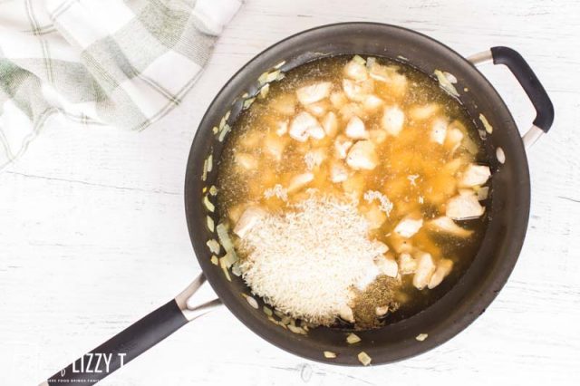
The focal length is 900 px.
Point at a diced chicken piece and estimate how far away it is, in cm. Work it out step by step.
Position in the image: (448, 226)
Edges: (429, 221), (471, 233)
Span in the image = sqrt((471 - 429)**2 + (233 - 221)**2) = 44 px
Physical span ~ 4.0 cm
Depth = focal length * physical span / span in the image = 900 * 4.0 / 44 = 81.8 cm
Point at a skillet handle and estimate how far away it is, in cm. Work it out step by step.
Position in the image: (526, 84)
Edges: (497, 47), (549, 129)
Span in the image = sqrt((549 - 497)**2 + (129 - 47)**2) = 97 px
Physical span ~ 8.4 cm
Depth = focal length * physical span / span in the image = 900 * 8.4 / 97 = 77.9 cm
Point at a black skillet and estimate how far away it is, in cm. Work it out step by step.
Position in the image: (401, 331)
Edges: (46, 381), (543, 88)
Span in the image = sqrt((543 - 46)**2 + (381 - 88)**2) = 577 px
Physical span ~ 50.3 cm
Depth = focal length * physical span / span in the image = 900 * 50.3 / 577 = 78.5 cm
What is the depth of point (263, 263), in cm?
81.0
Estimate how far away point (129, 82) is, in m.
0.82
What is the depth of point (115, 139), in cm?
86.1
